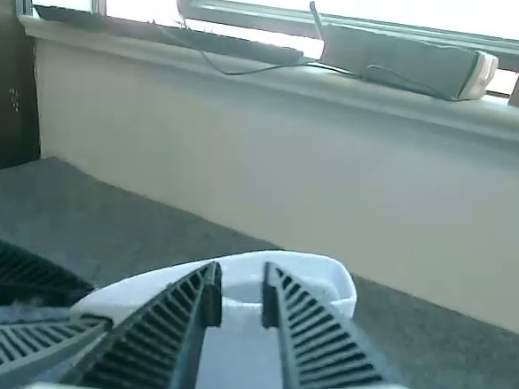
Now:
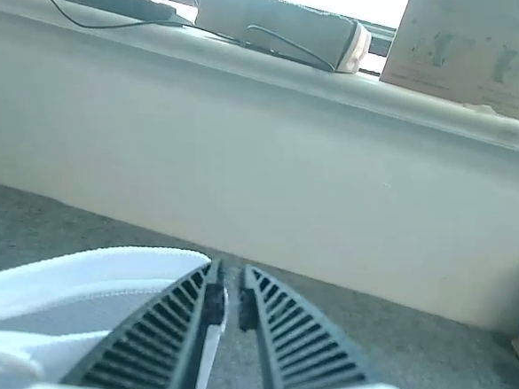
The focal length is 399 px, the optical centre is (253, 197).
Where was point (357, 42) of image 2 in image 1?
[480, 72]
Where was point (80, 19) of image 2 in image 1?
[224, 67]
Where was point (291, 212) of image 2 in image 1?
[407, 235]
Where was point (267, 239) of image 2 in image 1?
[382, 261]
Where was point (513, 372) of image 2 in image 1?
out of view
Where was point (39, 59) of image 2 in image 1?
[191, 101]
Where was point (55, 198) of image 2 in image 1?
[196, 213]
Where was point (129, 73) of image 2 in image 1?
[262, 109]
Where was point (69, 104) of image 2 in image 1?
[212, 136]
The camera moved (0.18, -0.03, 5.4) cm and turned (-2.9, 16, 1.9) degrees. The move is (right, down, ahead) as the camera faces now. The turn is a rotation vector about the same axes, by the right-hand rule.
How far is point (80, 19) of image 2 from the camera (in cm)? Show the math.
In image 1: (224, 67)
Lens distortion: small
Without the rotation = (224, 67) rotated by (2.9, -16, -1.9) degrees = (100, 38)
Shift in x = 100 − 80 = 20 px
Pixels from centre = 100 − 253 = -153 px
Depth = (focal length × move right − pixels from centre × move ahead) ÷ shift = (399 × 0.18 − (-153) × 5.4) ÷ 20 = (71.82 − (-826.2)) ÷ 20 = 898.02 ÷ 20 = 44.9 cm
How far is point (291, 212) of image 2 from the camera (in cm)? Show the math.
In image 1: (407, 235)
Lens distortion: small
Without the rotation = (407, 235) rotated by (2.9, -16, -1.9) degrees = (289, 210)
Shift in x = 289 − 291 = -2 px, too small to triangulate
Depth ≈ 52.9 cm
